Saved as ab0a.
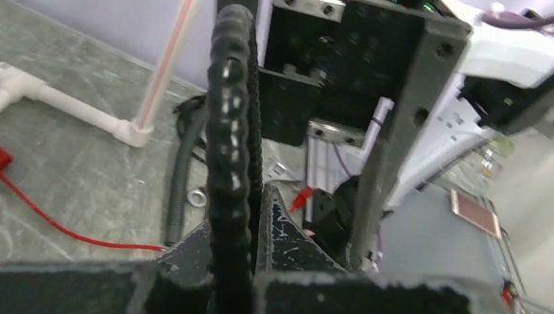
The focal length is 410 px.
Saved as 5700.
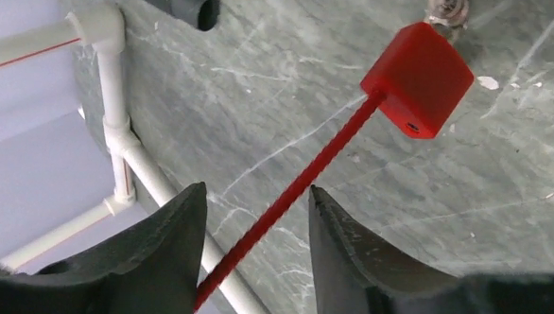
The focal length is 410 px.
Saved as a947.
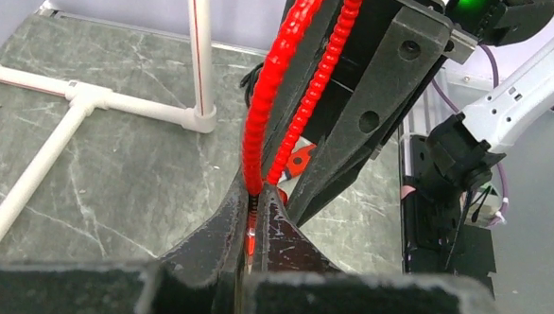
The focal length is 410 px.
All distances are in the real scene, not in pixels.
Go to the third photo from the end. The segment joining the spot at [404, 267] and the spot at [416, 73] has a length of 0.670 meters.
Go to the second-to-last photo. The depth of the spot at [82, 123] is 0.794 meters.
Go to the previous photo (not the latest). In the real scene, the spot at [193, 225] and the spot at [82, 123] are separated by 0.773 meters, point to point.
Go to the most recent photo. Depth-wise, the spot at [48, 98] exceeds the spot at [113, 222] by 0.102 meters.
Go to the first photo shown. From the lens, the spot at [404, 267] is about 0.789 meters away.
